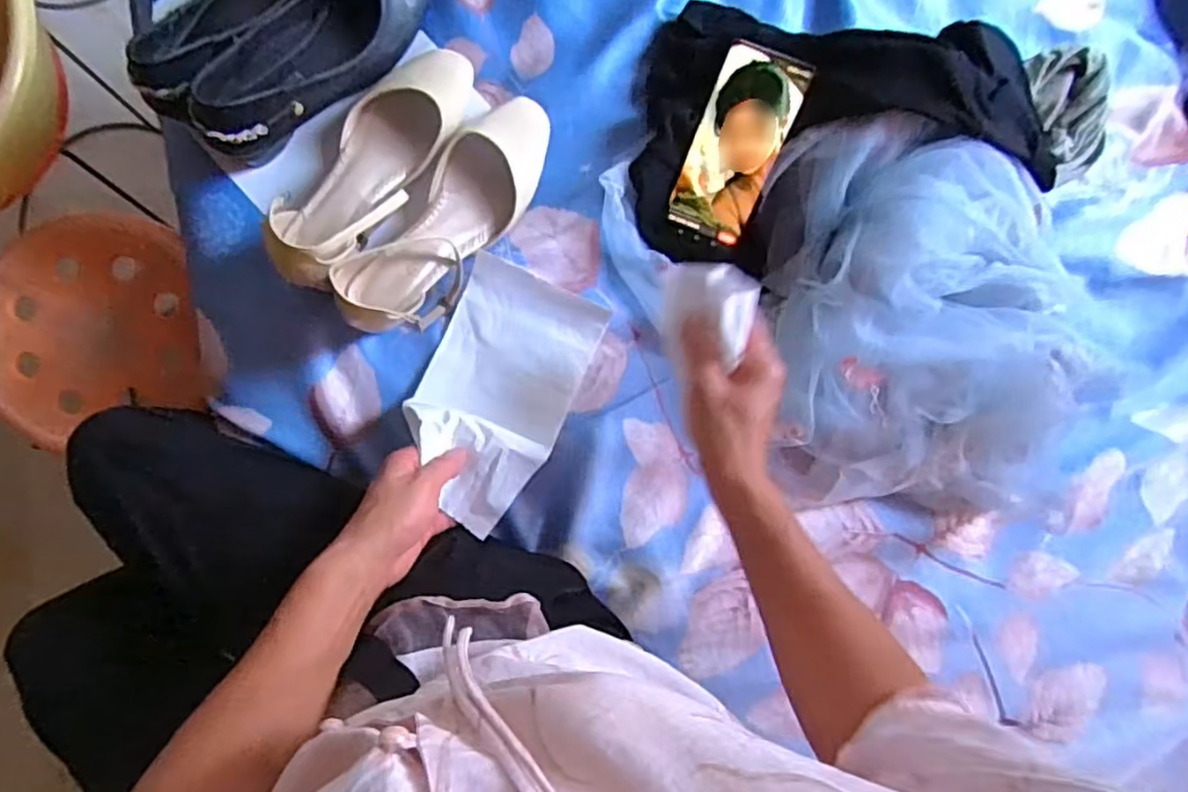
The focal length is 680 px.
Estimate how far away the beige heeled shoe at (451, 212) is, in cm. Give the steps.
Opposite edges: (546, 112), (350, 325)
Real span parallel to the image plane: about 24.3 cm
Span in the image = sqrt((546 - 350)^2 + (325 - 112)^2) = 289 px
Depth = focal length * real span / span in the image = 680 * 24.3 / 289 = 57.2 cm
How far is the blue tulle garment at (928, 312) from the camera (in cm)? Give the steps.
Opposite edges: (928, 120), (928, 509)
Real span parallel to the image plane: about 33.3 cm
Span in the image = 509 - 120 = 389 px
Depth = focal length * real span / span in the image = 680 * 33.3 / 389 = 58.2 cm
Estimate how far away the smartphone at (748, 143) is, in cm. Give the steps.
Opposite edges: (772, 49), (696, 239)
Real span parallel to the image plane: about 17.6 cm
Span in the image = sqrt((772 - 696)^2 + (239 - 49)^2) = 205 px
Depth = focal length * real span / span in the image = 680 * 17.6 / 205 = 58.4 cm
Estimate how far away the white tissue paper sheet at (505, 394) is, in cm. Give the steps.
Opposite edges: (551, 283), (442, 511)
Real span parallel to the image plane: about 21.7 cm
Span in the image = sqrt((551 - 442)^2 + (511 - 283)^2) = 253 px
Depth = focal length * real span / span in the image = 680 * 21.7 / 253 = 58.3 cm
